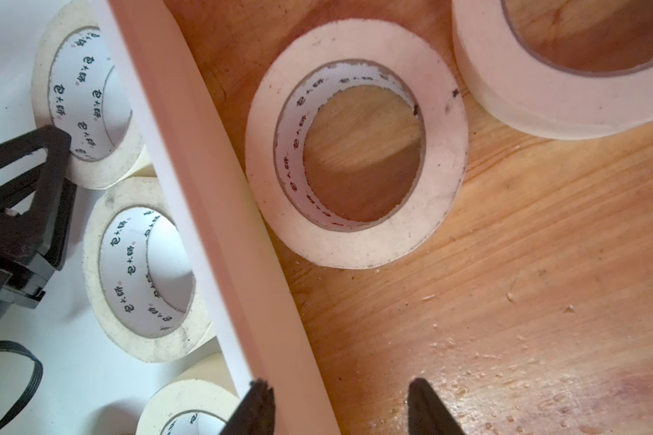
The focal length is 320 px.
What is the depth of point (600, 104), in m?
0.128
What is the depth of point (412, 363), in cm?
19.3
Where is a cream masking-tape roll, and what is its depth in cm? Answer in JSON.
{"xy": [79, 99], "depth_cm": 23.8}
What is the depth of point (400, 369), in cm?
19.5
